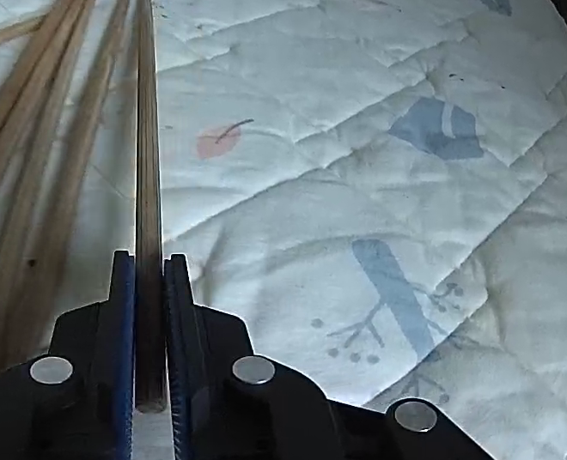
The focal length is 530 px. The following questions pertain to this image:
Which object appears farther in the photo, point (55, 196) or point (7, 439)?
point (55, 196)

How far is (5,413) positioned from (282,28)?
229mm

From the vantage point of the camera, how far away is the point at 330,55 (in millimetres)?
242

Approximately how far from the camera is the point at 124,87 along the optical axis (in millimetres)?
197

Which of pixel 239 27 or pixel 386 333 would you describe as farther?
pixel 239 27

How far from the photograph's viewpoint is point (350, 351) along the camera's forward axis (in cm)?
14.8

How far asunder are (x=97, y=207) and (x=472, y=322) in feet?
0.414

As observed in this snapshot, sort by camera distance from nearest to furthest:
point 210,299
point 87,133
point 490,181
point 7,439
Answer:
point 7,439 → point 210,299 → point 87,133 → point 490,181

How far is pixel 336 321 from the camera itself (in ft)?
0.501

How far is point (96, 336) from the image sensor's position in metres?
0.086

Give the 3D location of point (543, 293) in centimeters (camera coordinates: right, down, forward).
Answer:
(9.5, 2.6, 17.5)

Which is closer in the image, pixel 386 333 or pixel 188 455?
pixel 188 455

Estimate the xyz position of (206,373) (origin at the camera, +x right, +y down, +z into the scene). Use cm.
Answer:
(-1.1, 2.2, 7.9)

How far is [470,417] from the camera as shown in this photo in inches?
5.58

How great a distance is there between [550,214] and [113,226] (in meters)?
0.170

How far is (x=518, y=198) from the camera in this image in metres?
0.203

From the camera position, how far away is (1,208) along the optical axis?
5.85 inches

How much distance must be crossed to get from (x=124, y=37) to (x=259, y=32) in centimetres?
6.6

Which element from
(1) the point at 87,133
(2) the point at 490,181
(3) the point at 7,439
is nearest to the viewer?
(3) the point at 7,439

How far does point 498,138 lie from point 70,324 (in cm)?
20.0

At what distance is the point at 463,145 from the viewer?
0.216 meters

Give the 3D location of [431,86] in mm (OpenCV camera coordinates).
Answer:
(73, -65, 241)

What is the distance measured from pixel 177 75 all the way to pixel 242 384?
0.165 meters
